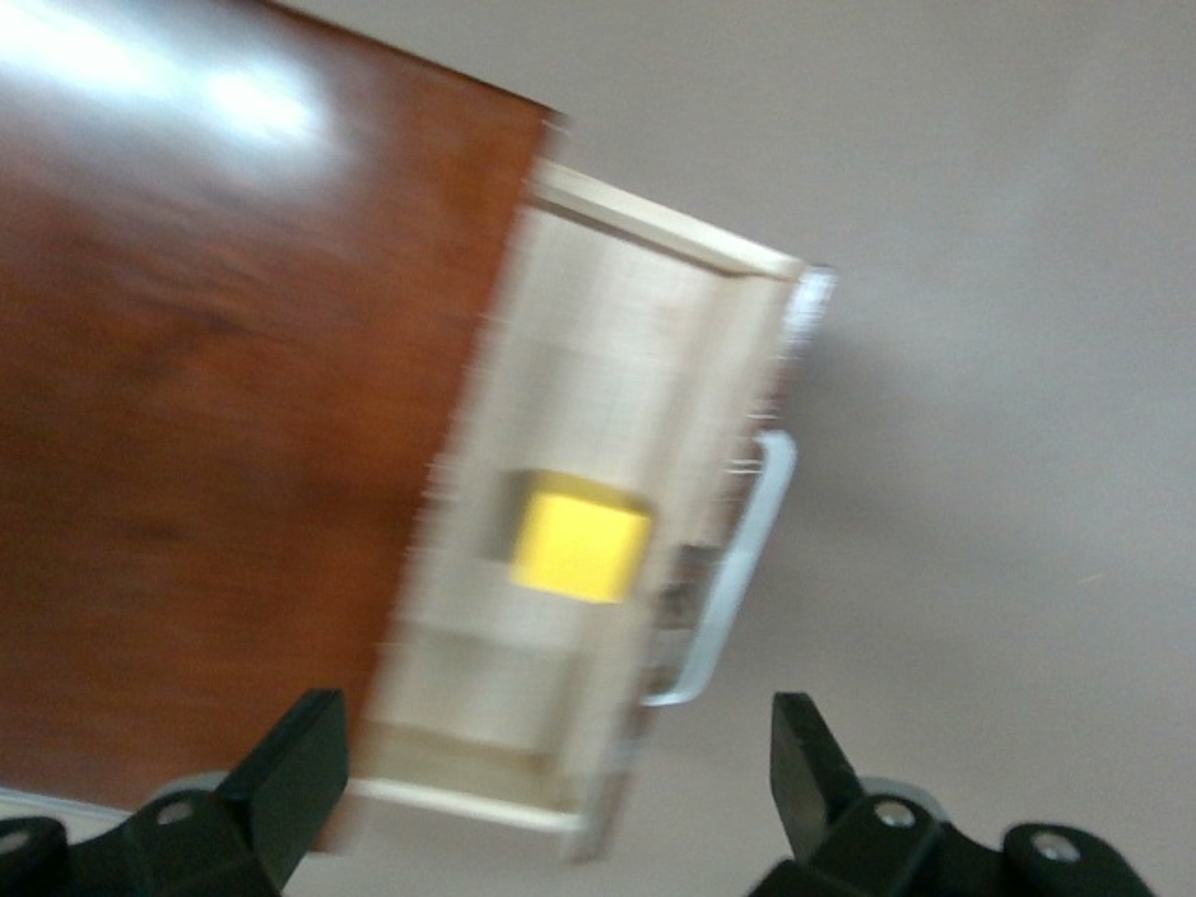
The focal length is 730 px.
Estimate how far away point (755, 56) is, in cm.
47.2
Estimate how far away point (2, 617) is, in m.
0.289
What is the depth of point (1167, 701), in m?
0.620
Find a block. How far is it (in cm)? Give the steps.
Location: (582, 537)
Edges: (566, 597), (594, 485)
Size in the image = sqrt((594 - 566)^2 + (597 - 485)^2) = 115 px
Physical size: about 5.8 cm
Depth = focal length * physical size / size in the image = 730 * 5.8 / 115 = 36.8 cm
